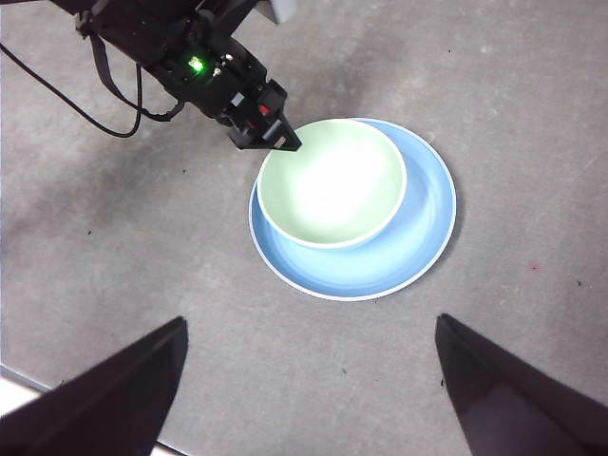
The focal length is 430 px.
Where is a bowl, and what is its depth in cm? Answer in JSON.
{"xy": [332, 180], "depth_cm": 44.0}
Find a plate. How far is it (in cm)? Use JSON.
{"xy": [422, 237], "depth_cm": 41.1}
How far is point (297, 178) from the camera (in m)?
0.44
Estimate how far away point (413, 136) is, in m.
0.44
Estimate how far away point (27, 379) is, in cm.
41.2
